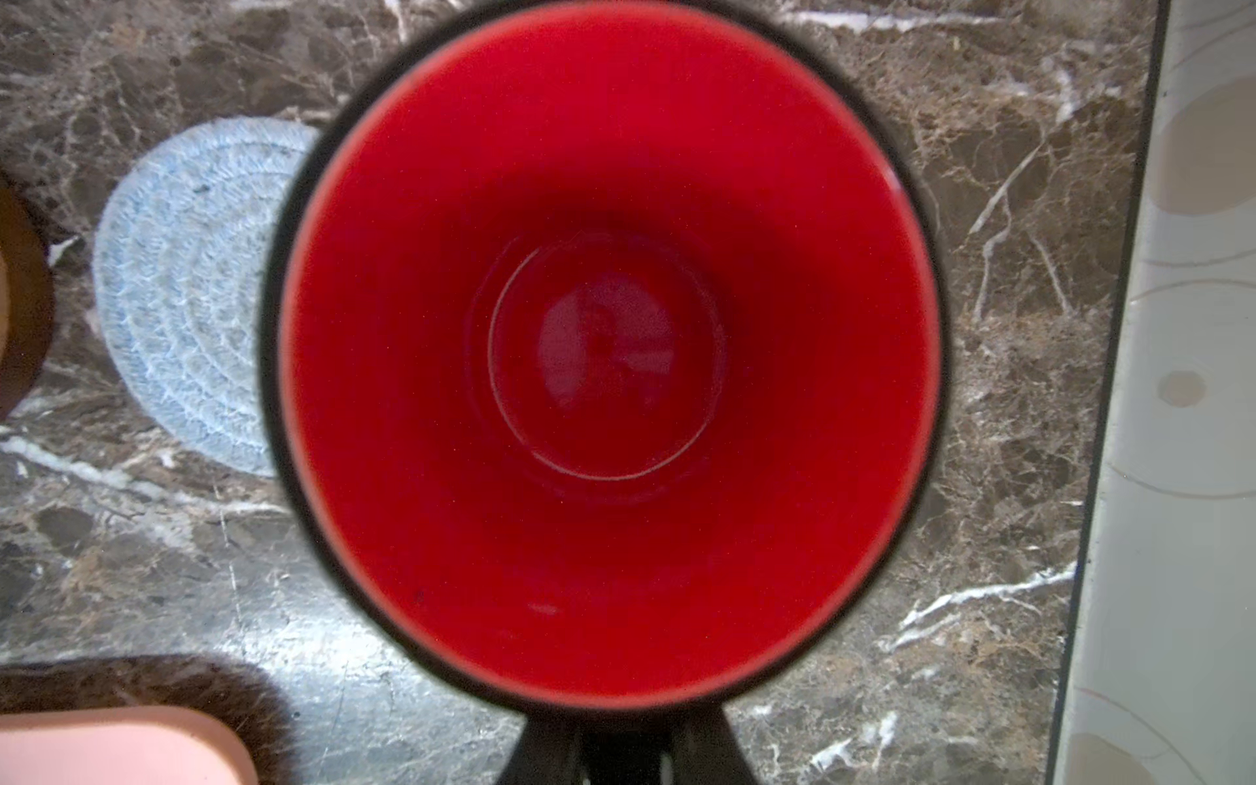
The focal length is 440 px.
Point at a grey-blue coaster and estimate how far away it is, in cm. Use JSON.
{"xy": [190, 216], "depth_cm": 13.9}
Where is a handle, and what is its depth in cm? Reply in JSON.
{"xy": [687, 750], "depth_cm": 5.9}
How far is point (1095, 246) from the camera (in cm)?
19.0
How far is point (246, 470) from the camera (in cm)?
14.9
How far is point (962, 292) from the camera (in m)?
0.184
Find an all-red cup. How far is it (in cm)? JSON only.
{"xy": [604, 320], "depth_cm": 13.8}
